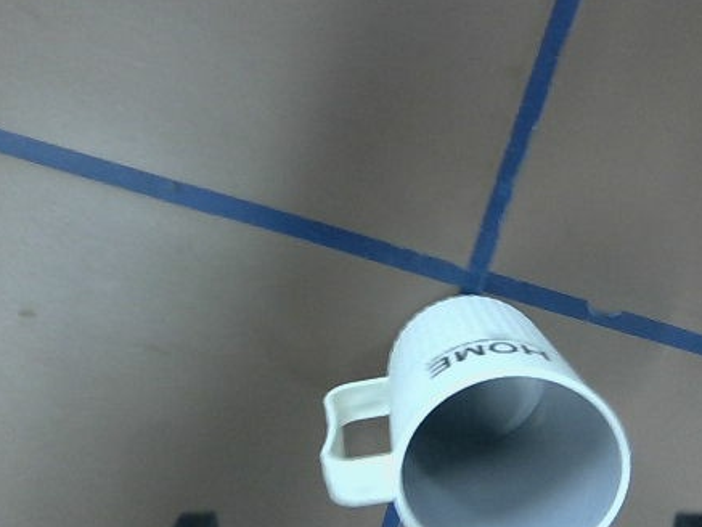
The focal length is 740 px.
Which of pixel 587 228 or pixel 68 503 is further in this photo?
pixel 68 503

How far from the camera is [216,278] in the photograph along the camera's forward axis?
34.4 cm

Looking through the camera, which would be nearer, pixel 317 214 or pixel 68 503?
pixel 317 214

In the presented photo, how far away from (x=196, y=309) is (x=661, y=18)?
0.242 metres

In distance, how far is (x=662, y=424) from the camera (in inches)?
14.21

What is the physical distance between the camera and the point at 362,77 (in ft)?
1.053

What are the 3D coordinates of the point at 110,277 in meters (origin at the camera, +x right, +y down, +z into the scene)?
(-0.109, 0.006, 0.344)

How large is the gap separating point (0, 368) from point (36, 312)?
34mm

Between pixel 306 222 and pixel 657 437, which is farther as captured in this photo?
pixel 657 437

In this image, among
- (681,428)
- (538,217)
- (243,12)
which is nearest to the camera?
(243,12)

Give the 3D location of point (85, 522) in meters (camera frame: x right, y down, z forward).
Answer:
(-0.132, 0.129, 0.376)

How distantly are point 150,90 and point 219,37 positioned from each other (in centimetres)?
3.8

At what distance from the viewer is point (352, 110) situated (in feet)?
1.064

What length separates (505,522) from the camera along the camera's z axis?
0.298 m

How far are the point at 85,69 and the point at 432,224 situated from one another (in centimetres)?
16.3

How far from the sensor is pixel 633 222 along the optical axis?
1.102ft

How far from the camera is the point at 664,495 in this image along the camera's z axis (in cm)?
37.1

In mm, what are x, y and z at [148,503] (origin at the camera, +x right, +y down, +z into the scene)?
(-100, 119, 373)

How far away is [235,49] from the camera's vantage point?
31.8cm

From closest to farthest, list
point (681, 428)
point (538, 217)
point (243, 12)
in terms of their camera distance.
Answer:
point (243, 12) → point (538, 217) → point (681, 428)

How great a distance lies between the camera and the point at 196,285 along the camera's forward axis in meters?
0.344

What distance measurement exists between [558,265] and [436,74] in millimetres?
104

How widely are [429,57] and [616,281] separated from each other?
13.5 centimetres
